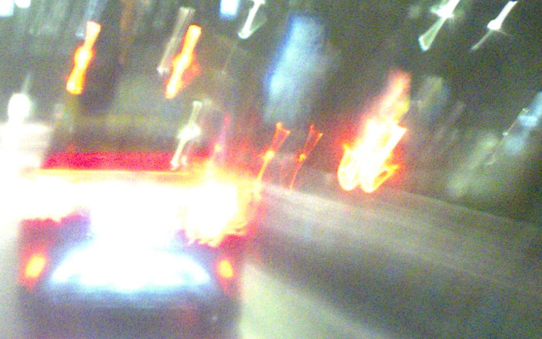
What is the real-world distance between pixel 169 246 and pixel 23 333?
1.18m

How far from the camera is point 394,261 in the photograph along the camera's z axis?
2184cm

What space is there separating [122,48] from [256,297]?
22.1m

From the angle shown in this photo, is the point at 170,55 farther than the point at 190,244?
Yes

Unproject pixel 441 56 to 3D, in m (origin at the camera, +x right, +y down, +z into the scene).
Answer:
(5.53, -3.66, 62.91)

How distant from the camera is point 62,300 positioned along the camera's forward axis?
13463 millimetres

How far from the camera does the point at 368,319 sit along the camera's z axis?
606 inches

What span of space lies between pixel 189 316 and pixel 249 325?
0.43 meters

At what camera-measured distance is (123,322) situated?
1348cm

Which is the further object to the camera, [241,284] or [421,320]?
[421,320]

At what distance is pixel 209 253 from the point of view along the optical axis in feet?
44.5

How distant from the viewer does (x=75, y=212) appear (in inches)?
533

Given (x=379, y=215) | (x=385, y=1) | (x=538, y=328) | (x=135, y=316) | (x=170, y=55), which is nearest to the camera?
(x=135, y=316)

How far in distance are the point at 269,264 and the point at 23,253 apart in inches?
68.3

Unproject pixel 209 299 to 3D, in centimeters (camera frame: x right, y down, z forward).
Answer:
(-43, 91, 1357)

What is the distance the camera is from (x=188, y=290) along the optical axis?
13.5 meters

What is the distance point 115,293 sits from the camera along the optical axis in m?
13.5

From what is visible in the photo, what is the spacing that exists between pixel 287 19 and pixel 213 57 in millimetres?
1770

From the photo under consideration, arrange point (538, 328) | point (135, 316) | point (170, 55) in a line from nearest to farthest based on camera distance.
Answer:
point (135, 316), point (538, 328), point (170, 55)

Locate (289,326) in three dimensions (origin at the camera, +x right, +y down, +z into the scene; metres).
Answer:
(0.13, 1.09, 13.60)

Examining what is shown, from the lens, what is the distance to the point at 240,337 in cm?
1356

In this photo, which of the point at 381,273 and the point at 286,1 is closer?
the point at 381,273

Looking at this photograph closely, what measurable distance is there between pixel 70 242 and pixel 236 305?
125 centimetres
